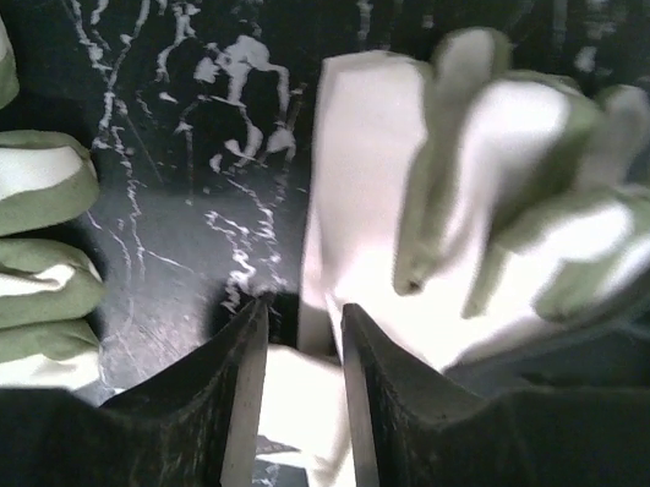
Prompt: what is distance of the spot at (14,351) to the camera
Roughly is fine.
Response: It's about 16cm away.

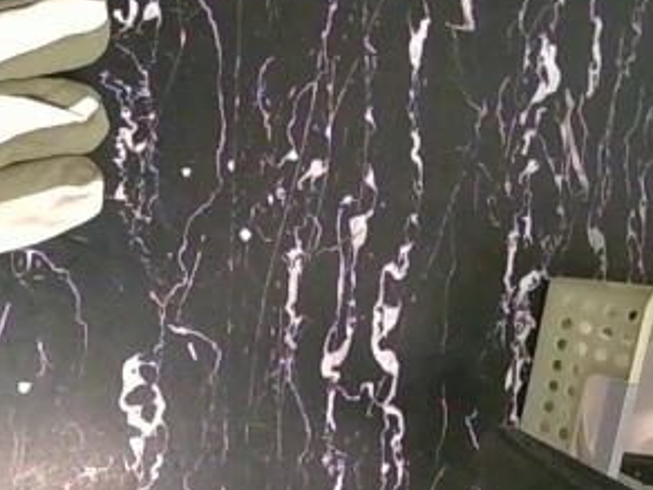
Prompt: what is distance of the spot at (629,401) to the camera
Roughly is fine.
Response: It's about 58cm away.

